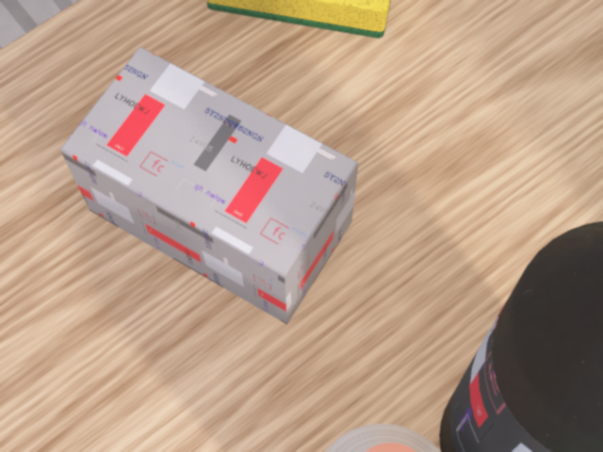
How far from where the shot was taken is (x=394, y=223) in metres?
0.537

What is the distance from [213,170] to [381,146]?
123 millimetres

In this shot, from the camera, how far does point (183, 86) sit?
0.486 m

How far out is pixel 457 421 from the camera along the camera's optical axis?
0.434m

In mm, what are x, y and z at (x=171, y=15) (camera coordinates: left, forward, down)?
(76, 589, -123)

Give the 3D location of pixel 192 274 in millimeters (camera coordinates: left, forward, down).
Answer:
(57, 526, 25)

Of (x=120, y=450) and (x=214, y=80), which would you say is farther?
(x=214, y=80)

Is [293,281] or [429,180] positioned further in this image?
[429,180]

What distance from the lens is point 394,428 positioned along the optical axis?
407mm

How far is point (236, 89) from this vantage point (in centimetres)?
57.0

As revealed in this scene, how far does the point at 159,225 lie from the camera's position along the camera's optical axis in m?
0.490

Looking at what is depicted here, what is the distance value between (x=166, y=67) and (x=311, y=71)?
111 millimetres

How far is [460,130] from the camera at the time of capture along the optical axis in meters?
0.559

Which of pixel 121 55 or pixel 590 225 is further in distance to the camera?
pixel 121 55

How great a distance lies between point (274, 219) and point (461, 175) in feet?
0.447

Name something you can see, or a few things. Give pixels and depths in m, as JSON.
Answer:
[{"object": "box", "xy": [213, 183], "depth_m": 0.466}]

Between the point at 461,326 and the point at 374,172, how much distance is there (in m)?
0.097

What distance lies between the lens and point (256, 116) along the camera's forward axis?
480mm
